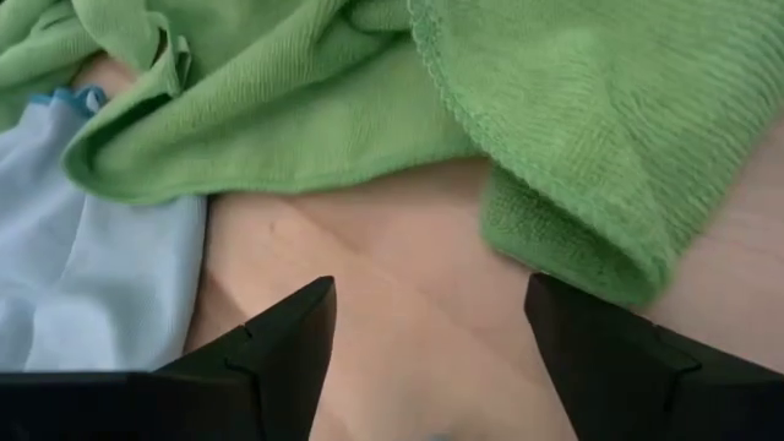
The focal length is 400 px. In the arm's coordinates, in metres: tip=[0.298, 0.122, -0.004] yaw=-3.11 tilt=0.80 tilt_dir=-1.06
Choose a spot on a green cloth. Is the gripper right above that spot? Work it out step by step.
Green cloth: at (300, 96)
Spot straight below the gripper: (449, 296)
Error right in the image ≈ -0.053 m
Error up in the image ≈ 0.081 m
Image right, in the arm's axes = (cos(yaw), sin(yaw)) = (cos(-3.11), sin(-3.11)) = (-1.000, -0.032)
Image up, in the arm's axes = (-sin(yaw), cos(yaw)) = (0.032, -1.000)
Move = error right × image right + error up × image up = -0.053 × (-1.000, -0.032) + 0.081 × (0.032, -1.000) = (0.056, -0.079) m
New position = tip + move = (0.298, 0.122) + (0.056, -0.079) = (0.354, 0.043) m
Distance to move = √(0.056² + (-0.079)²) = 0.097 m
Lined up (within 0.02 m)? 0.097 ≥ 0.02, so no
